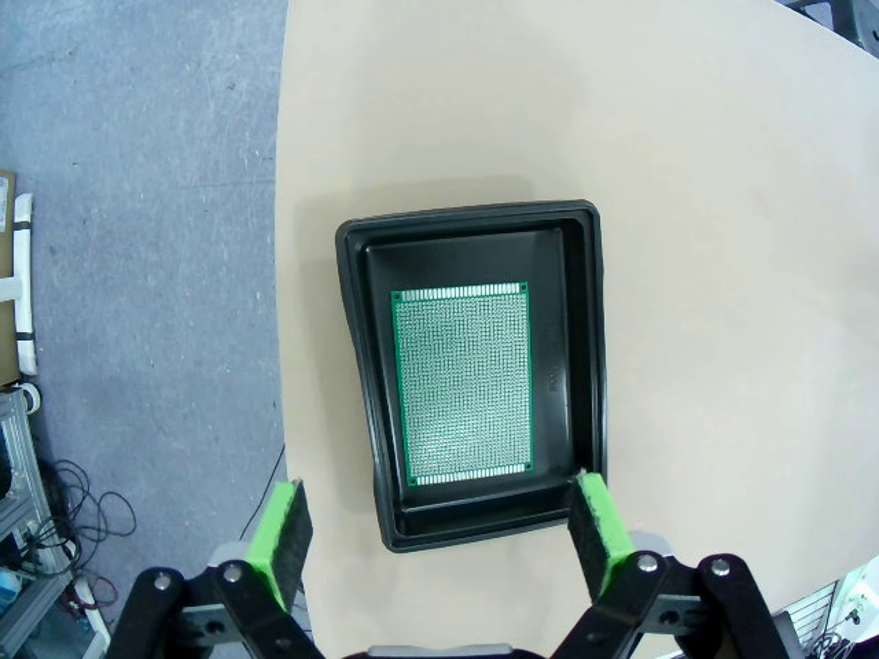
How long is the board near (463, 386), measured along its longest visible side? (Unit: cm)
11.7 cm.
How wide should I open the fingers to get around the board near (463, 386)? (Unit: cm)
7.8 cm.
